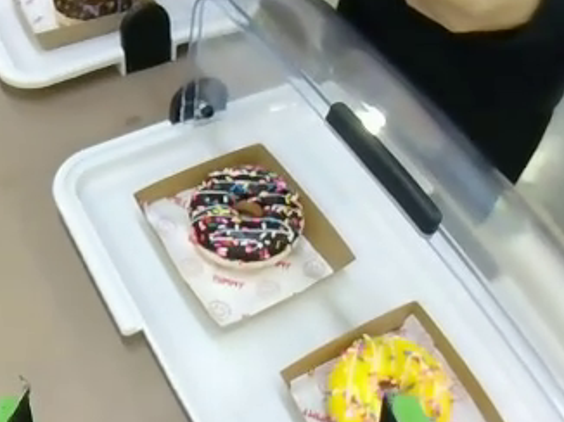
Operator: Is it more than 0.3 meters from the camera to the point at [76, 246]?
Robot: yes
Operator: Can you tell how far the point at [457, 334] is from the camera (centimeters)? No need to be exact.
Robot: Roughly 50 centimeters from the viewpoint.
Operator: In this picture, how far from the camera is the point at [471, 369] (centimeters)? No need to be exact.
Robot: That's 49 centimeters.
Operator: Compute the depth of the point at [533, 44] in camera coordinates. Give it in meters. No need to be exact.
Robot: Looks like 0.39 meters.
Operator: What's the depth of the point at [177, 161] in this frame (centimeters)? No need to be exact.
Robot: Estimated at 55 centimeters.
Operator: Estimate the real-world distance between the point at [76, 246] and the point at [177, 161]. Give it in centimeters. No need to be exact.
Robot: Around 13 centimeters, point to point.
